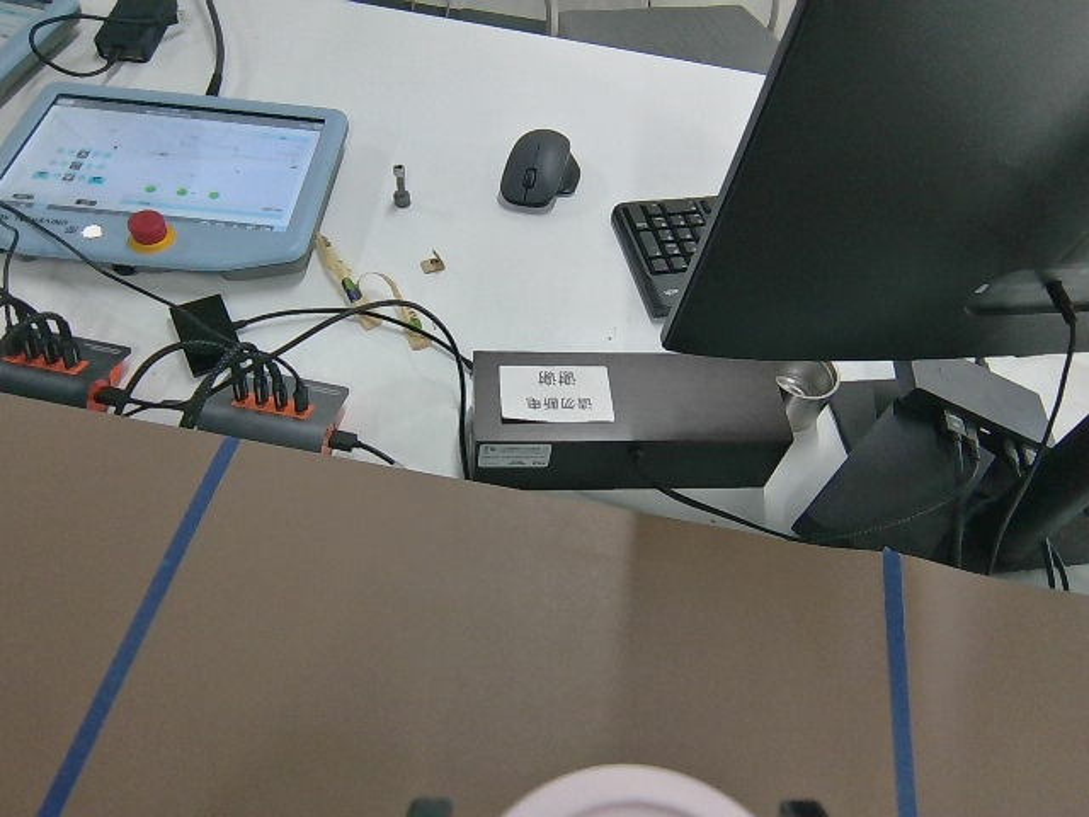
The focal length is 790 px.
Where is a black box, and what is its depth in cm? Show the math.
Pixel: (705, 424)
Endpoints: (472, 421), (786, 421)
Size in pixels = 786 - 472 = 314 px
Actual size ≈ 22.6 cm
Depth = focal length · actual size / size in pixels = 790 · 22.6 / 314 = 56.9 cm
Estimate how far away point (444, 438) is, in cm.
60.9
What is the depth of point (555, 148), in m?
0.774
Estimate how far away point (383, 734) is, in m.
0.385
